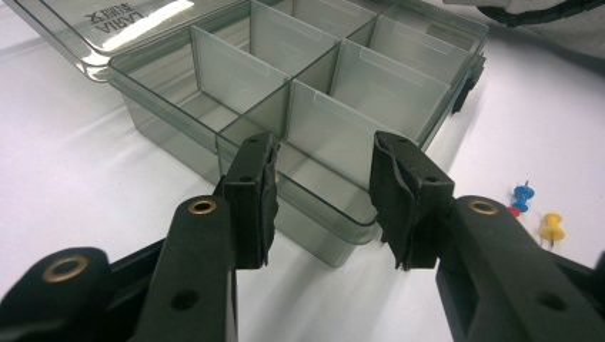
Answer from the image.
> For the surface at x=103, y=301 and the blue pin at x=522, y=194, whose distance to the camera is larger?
The blue pin at x=522, y=194.
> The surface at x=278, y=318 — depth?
Approximately 11.5 centimetres.
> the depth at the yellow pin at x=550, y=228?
Approximately 15.0 centimetres.
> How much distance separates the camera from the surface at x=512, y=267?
Approximately 5.3 centimetres.
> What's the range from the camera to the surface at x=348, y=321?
Approximately 11.8 centimetres.
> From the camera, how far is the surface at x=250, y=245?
Approximately 7.3 centimetres.
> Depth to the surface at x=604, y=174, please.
Approximately 18.9 centimetres.
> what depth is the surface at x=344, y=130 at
Approximately 14.2 centimetres.
